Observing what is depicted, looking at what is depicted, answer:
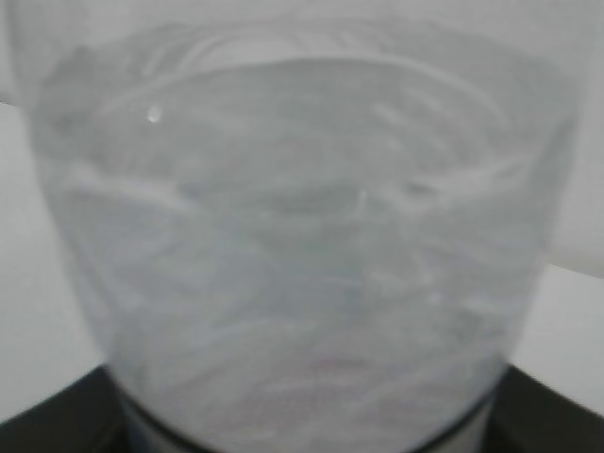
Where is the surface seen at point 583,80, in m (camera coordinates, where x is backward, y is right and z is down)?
(-0.239, 0.143, -0.066)

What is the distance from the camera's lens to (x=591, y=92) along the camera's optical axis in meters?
0.24

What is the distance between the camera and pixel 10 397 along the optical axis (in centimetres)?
19.7

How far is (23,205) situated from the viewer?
34.4 cm

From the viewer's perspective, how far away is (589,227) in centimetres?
26.9

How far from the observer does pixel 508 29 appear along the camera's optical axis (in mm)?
251

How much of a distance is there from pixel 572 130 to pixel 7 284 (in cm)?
32.4

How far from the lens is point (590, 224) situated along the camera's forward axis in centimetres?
26.8

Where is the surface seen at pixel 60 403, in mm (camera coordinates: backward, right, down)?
(-69, -36, 29)

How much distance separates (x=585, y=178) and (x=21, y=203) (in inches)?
14.81

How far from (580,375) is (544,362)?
1.5 cm

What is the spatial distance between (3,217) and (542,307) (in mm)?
349

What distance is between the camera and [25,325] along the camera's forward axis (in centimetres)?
23.6

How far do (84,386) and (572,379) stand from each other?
0.20m

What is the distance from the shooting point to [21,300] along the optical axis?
0.25 meters

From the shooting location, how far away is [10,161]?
414 mm

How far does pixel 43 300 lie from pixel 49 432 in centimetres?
21.6

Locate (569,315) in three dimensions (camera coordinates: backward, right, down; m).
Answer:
(-0.233, 0.132, 0.053)
